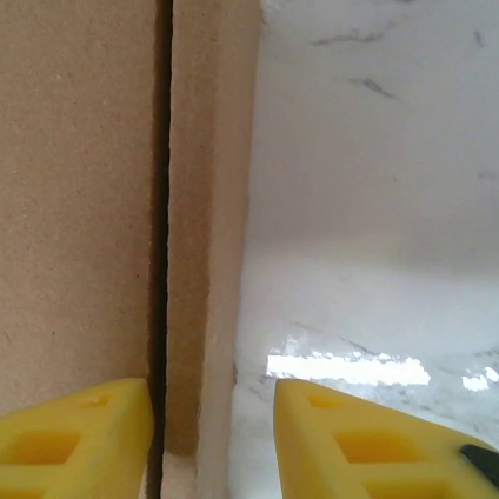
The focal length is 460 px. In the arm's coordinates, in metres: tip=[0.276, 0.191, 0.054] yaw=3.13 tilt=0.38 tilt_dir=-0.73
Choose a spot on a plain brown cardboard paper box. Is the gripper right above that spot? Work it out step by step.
Plain brown cardboard paper box: at (4, 104)
Where the gripper would land: (209, 399)
Error right in the picture ≈ -0.043 m
Error up in the picture ≈ 0.059 m
Picture right, in the arm's axes = (cos(yaw), sin(yaw)) = (cos(3.13), sin(3.13)) = (-1.000, 0.012)
Picture up, in the arm's axes = (-sin(yaw), cos(yaw)) = (-0.012, -1.000)
Move = error right · picture right + error up · picture up = -0.043 · (-1.000, 0.012) + 0.059 · (-0.012, -1.000) = (0.042, -0.060) m
Goal = tip + move = (0.276, 0.191) + (0.042, -0.060) = (0.318, 0.131) m
Distance to move = √(0.042² + (-0.060)²) = 0.073 m
Lined up (within 0.02 m)? 0.073 ≥ 0.02, so no
